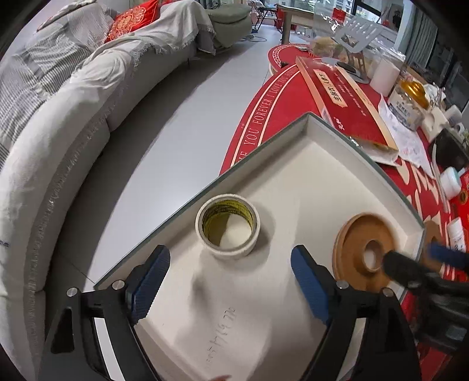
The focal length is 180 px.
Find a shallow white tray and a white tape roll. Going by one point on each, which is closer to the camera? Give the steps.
Shallow white tray: at (307, 180), depth ≈ 17.7 cm
White tape roll: at (209, 217), depth ≈ 14.7 cm
Comparison: 14.7 < 17.7
Closer: white tape roll
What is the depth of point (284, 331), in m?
0.118
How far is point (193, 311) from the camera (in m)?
0.130
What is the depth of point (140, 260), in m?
0.136
